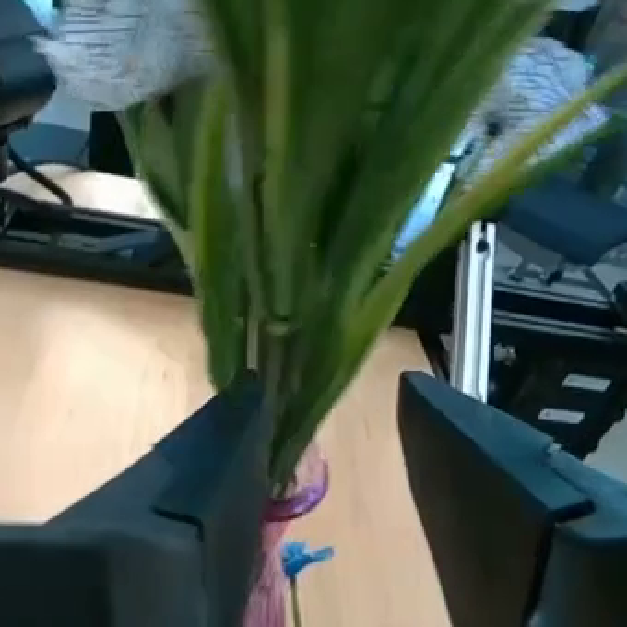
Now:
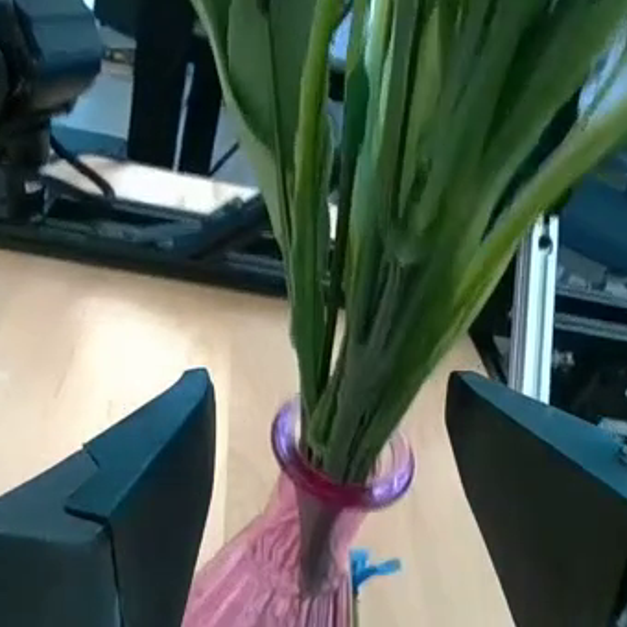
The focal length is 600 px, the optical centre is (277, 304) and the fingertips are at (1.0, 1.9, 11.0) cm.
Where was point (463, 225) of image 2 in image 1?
[332, 301]
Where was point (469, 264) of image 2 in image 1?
[351, 320]
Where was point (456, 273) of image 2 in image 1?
[341, 328]
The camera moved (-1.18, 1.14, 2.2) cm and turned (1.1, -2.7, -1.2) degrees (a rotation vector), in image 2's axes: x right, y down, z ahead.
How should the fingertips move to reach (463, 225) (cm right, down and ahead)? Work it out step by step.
In image 1: (332, 301)
Lens distortion: small
With the camera's turn undone = (332, 301) rotated by (-1.1, 2.7, 1.2) degrees = (361, 314)
Disparity in x = 361 - 463 = -102 px
Pixels from centre = 361 - 277 = 84 px
Depth = (focal length * move right - pixels from centre * move ahead) / disparity = (600 * (-1.18) - 84 * 2.2) / (-102) = (-708 - 184.8) / (-102) = -892.8 / (-102) = 8.8 cm
Right of the camera = (x - centre x) * depth / focal length = (463 - 277) * 8.8 / 600 = 2.7 cm
Down from the camera = (y - centre y) * depth / focal length = (225 - 304) * 8.8 / 600 = -1.2 cm
Offset = (right, down, depth) - fingertips = (2.7, -1.2, 8.8) - (1.0, 1.9, 11.0) = (1.7, -3.1, -2.2) cm
Between the fingers? no
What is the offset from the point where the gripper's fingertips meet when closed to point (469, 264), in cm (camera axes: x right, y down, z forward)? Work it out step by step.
In image 1: (351, 320)
Lens distortion: small
With the camera's turn undone = (351, 320) rotated by (-1.1, 2.7, 1.2) degrees = (379, 334)
Disparity in x = 379 - 469 = -90 px
Pixels from centre = 379 - 277 = 102 px
Depth = (focal length * move right - pixels from centre * move ahead) / disparity = (600 * (-1.18) - 102 * 2.2) / (-90) = (-708 - 224.4) / (-90) = -932.4 / (-90) = 10.4 cm
Right of the camera = (x - centre x) * depth / focal length = (469 - 277) * 10.4 / 600 = 3.3 cm
Down from the camera = (y - centre y) * depth / focal length = (264 - 304) * 10.4 / 600 = -0.7 cm
Offset = (right, down, depth) - fingertips = (3.3, -0.7, 10.4) - (1.0, 1.9, 11.0) = (2.3, -2.6, -0.6) cm
Between the fingers? no
